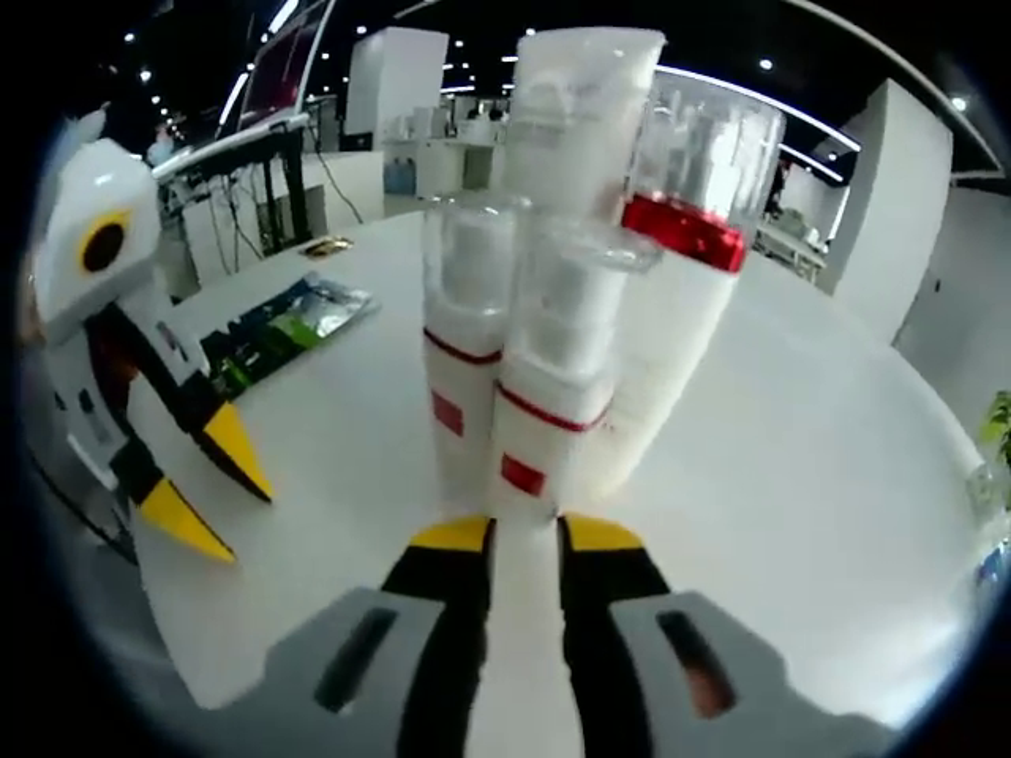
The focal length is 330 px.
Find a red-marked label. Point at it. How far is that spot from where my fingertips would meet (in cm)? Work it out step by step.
Where the fingertips would meet: pixel (551, 506), depth ≈ 12.8 cm
Red-marked label: pixel (528, 480), depth ≈ 9.9 cm
Forward = object depth - fingertip depth = 9.9 - 12.8 = -2.9 cm
Right of the fingertips ≈ -1.0 cm
Down from the fingertips ≈ -2.1 cm
Distance = sqrt(forward^2 + right^2 + down^2) = sqrt((-2.9)^2 + (-1.0)^2 + (-2.1)^2) = 3.7 cm
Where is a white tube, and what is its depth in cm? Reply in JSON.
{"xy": [566, 138], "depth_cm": 8.8}
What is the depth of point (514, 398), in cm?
8.3
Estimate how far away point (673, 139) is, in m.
0.07
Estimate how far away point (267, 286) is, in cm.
26.6
